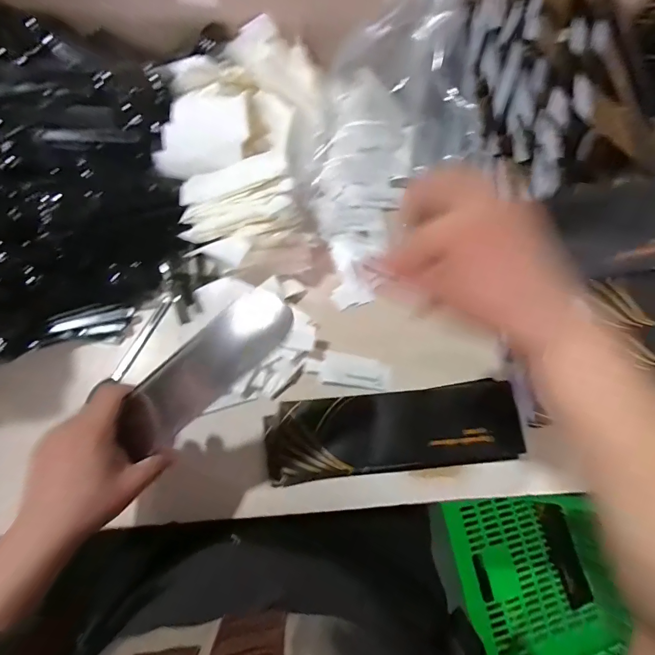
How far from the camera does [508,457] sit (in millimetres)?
465

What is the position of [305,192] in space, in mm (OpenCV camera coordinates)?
(-30, -186, 541)

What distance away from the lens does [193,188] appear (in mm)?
492

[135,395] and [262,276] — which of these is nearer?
[135,395]

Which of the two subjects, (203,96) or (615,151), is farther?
(203,96)

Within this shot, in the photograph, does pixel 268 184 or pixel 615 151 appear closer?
pixel 615 151

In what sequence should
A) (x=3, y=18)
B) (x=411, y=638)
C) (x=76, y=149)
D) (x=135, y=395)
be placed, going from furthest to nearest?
(x=3, y=18) → (x=76, y=149) → (x=411, y=638) → (x=135, y=395)

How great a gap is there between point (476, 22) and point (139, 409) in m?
0.594

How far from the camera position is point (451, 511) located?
939 millimetres

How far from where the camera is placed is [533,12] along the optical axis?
0.439 meters

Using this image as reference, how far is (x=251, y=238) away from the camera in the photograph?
0.456m

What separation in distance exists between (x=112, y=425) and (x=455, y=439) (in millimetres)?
350

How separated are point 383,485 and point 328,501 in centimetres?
7.0

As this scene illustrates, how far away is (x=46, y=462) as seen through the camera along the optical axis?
0.328 meters

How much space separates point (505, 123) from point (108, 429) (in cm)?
52.1

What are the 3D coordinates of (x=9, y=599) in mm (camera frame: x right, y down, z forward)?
(-233, 200, 287)

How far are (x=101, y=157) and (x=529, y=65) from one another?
1.642 ft

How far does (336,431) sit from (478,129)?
401 millimetres

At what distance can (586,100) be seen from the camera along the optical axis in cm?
35.6

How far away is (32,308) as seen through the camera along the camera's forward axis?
45.8cm

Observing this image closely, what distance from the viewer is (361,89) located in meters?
0.549

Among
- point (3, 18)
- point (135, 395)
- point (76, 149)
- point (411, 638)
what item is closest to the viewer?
point (135, 395)

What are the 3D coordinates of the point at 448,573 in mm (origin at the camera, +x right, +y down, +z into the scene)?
(281, 571, 907)
